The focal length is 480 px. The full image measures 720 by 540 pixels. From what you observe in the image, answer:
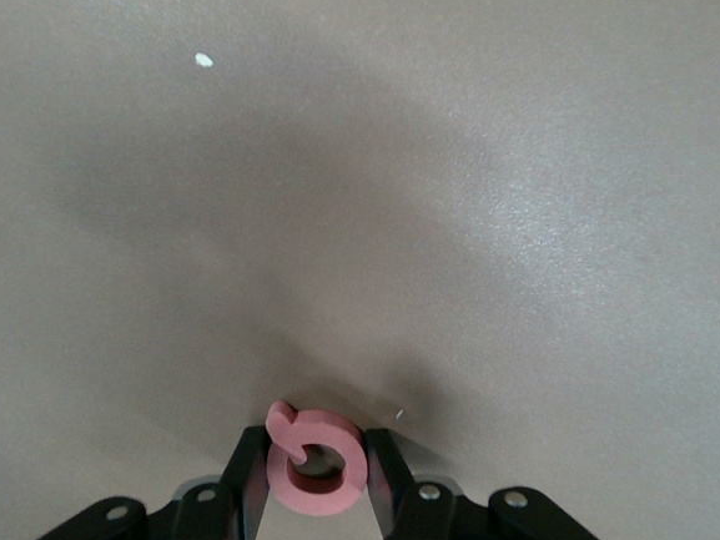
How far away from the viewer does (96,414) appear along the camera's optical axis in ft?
0.516

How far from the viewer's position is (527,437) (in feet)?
0.494

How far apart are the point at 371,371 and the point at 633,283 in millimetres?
81

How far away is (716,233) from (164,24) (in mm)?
167

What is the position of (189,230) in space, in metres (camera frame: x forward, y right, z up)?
(0.145, -0.052, 0.012)

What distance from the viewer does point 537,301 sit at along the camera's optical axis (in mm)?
143

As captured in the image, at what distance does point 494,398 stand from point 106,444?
12.9 centimetres

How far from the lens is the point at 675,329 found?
0.466ft

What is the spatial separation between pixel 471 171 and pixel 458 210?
1.1cm

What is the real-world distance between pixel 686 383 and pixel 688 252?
0.040m

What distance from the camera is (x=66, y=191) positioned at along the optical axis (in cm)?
14.5

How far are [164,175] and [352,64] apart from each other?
0.209 feet

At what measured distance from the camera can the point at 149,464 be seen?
159 millimetres

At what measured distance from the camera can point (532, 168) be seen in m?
0.136

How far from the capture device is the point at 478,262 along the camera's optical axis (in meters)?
0.142

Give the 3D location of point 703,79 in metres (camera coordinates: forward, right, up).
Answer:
(0.130, 0.091, 0.051)

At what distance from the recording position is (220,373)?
152 millimetres

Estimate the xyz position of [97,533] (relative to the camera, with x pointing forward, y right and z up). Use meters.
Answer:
(0.099, -0.055, -0.055)
